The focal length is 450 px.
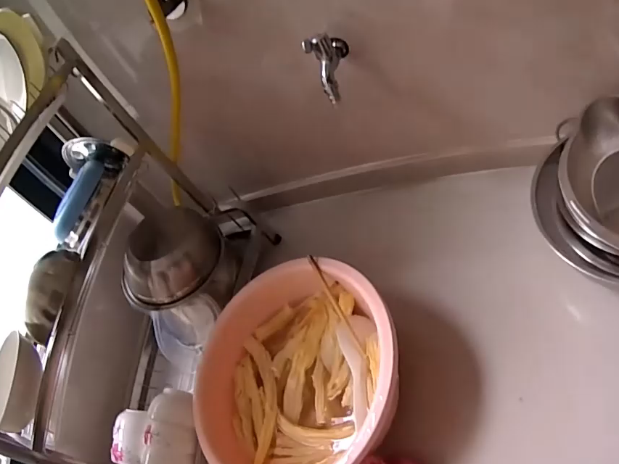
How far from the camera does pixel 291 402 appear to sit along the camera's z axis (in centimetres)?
61.3

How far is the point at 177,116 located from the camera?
71.7 cm

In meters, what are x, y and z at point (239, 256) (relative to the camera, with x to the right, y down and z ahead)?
(-0.134, 0.041, 0.843)

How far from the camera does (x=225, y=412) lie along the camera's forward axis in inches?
25.38

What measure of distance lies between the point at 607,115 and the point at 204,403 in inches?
28.05

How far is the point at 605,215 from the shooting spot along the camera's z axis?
1.828 feet

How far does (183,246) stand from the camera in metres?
0.807

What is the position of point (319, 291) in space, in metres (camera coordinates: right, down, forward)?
(0.014, 0.087, 0.663)

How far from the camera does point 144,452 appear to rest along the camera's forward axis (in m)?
0.657

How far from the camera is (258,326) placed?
28.51 inches

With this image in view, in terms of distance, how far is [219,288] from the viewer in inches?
32.04

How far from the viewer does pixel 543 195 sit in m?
0.555

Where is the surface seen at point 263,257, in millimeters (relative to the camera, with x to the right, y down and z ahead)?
(-94, 47, 909)
